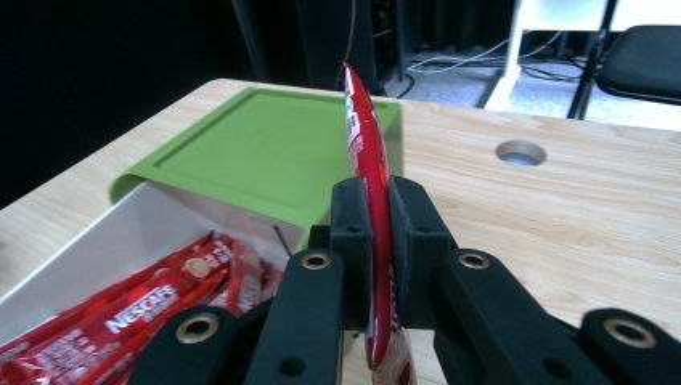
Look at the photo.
The distance between the lens and pixel (110, 133) is 1.011 meters.
Between pixel (458, 21) and pixel (574, 167), the object deeper in the scene is pixel (458, 21).
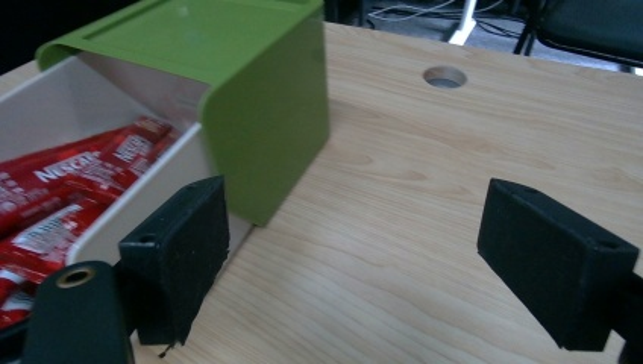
The distance between the lens and pixel (200, 263) is 0.076 meters.
Between pixel (194, 173) and pixel (492, 88), the object deeper in the scene is pixel (492, 88).
